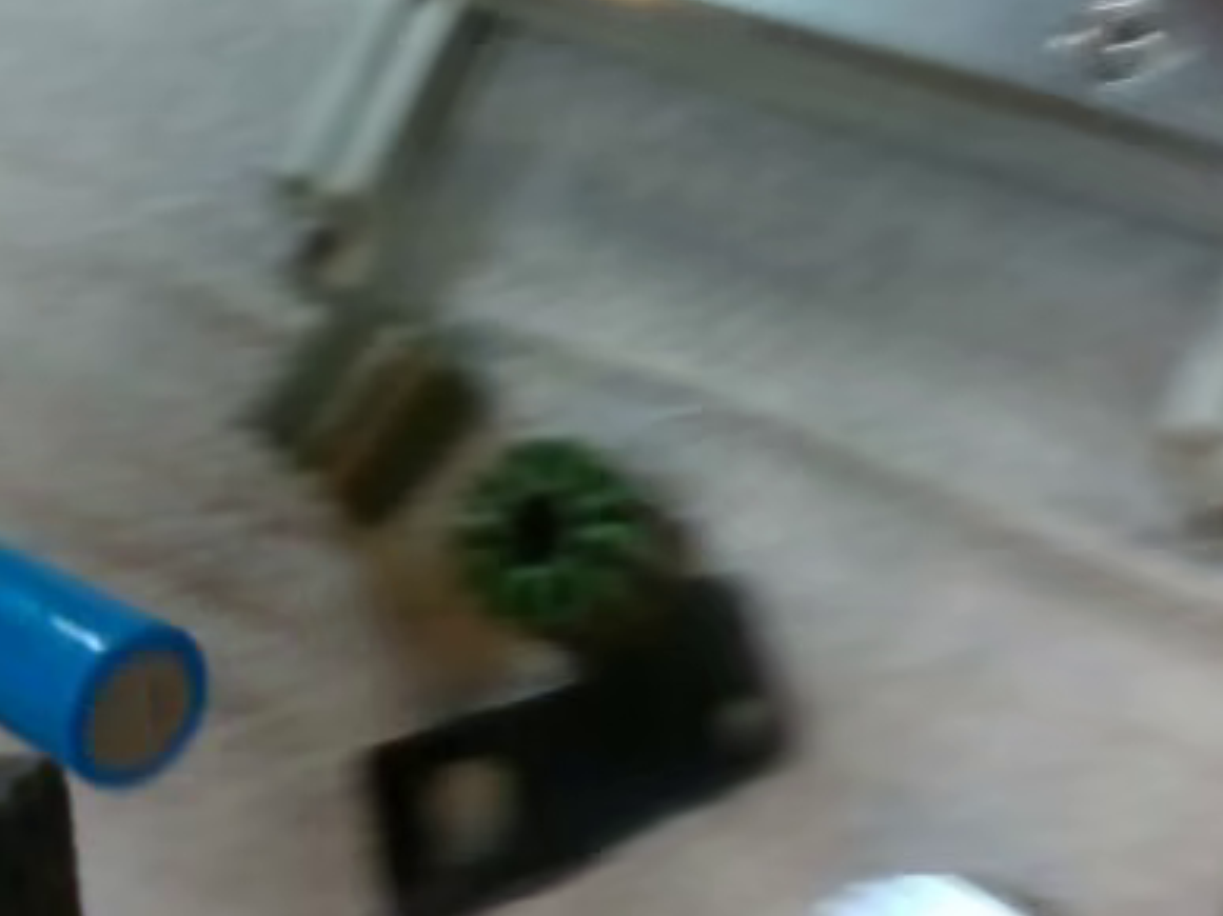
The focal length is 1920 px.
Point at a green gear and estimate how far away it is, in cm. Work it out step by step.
Position in the image: (570, 557)
Endpoints: (485, 472), (637, 624)
Span in pixels = √((637 − 485)² + (624 − 472)²) = 215 px
Physical span ≈ 4.3 cm
Distance from the camera = focal length × physical span ÷ span in pixels = 1920 × 4.3 ÷ 215 = 38.4 cm
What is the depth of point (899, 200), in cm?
41.4
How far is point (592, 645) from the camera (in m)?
0.39
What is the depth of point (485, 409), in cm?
43.6
